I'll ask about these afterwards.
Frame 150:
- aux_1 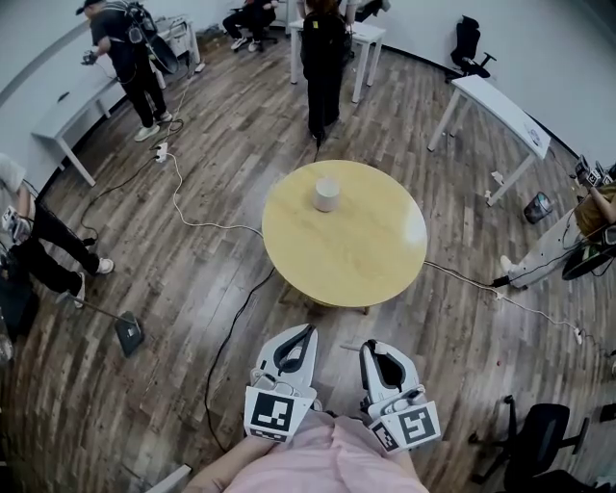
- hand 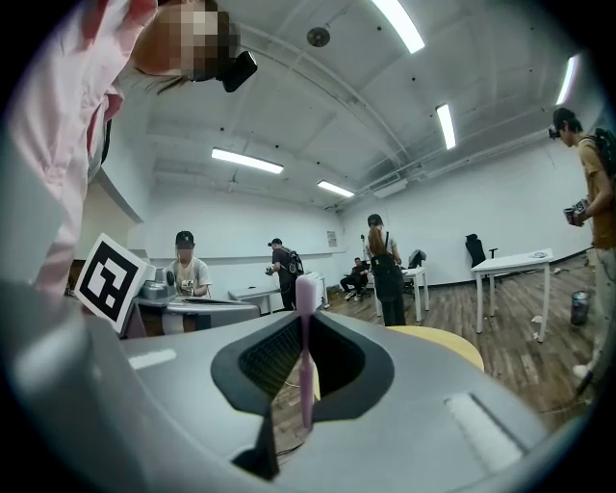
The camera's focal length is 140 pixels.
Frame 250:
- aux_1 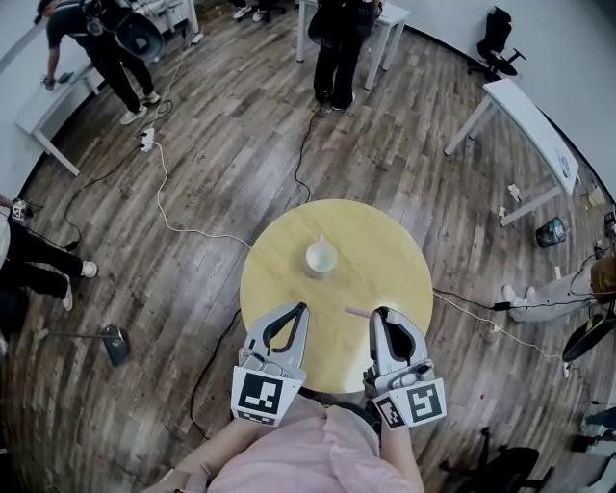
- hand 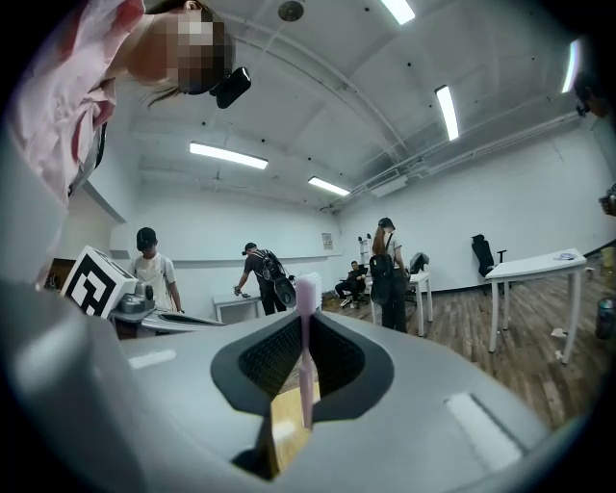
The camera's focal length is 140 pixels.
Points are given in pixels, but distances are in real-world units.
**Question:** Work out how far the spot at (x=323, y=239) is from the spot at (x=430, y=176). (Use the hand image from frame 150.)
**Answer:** 346 centimeters

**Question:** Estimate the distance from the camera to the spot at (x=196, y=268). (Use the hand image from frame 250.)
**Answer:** 245 centimeters

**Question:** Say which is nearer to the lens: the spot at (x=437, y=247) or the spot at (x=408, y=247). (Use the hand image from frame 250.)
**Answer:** the spot at (x=437, y=247)

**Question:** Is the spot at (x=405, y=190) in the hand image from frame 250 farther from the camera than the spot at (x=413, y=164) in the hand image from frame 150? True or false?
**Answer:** true

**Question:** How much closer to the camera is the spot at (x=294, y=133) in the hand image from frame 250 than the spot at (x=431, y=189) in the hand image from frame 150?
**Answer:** 76 centimeters

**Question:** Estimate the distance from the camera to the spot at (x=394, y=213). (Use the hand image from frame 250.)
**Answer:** 355 centimeters

